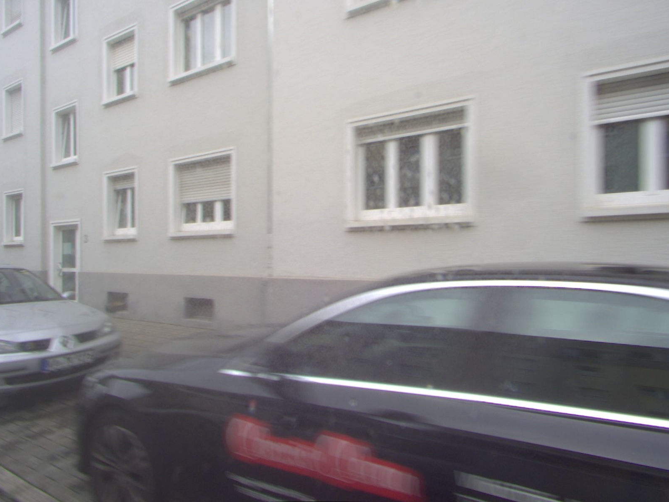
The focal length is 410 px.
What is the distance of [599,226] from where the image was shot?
15.5ft

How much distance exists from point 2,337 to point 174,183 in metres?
5.31

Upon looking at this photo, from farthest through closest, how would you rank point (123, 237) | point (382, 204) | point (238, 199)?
point (382, 204), point (123, 237), point (238, 199)

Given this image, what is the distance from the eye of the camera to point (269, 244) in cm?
718

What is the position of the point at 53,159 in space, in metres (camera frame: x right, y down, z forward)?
(-7.79, -2.43, 11.02)

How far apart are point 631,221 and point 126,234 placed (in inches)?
361

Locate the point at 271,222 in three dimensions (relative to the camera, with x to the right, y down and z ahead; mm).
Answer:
(-1092, -462, 6977)

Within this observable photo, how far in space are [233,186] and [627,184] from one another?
20997 mm

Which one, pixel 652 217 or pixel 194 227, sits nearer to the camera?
pixel 652 217

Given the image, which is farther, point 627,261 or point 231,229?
point 231,229

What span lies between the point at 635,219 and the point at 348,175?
11.5 ft

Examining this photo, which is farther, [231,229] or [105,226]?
[105,226]

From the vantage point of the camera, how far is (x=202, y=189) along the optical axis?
826 cm

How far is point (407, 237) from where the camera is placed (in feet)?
18.9

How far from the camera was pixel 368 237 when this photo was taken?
6047 millimetres

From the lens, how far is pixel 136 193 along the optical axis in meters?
9.52

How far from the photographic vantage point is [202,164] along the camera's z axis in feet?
27.1

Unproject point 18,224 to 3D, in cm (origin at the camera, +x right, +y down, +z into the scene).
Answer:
(-990, -79, 1236)

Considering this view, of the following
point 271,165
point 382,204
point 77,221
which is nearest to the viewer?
point 271,165

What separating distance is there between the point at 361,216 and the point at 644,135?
347 centimetres

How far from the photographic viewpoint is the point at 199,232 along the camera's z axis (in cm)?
792

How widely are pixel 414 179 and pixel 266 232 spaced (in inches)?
795

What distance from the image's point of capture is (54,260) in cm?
1101
